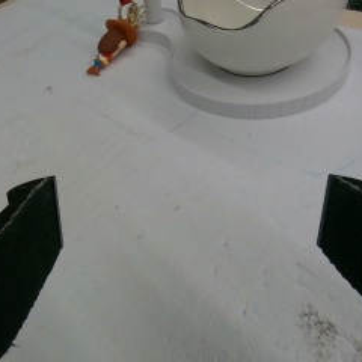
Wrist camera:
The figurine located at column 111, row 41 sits 0.357 m from the camera.
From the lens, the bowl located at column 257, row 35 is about 0.239 m away.
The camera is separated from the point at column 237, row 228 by 0.214 m.
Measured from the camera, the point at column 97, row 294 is 0.194 m away.
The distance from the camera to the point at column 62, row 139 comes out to 0.290 m.
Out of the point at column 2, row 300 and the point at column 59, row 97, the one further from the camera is the point at column 59, row 97.
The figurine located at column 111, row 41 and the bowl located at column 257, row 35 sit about 0.184 m from each other.
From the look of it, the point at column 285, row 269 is 0.194 m from the camera.
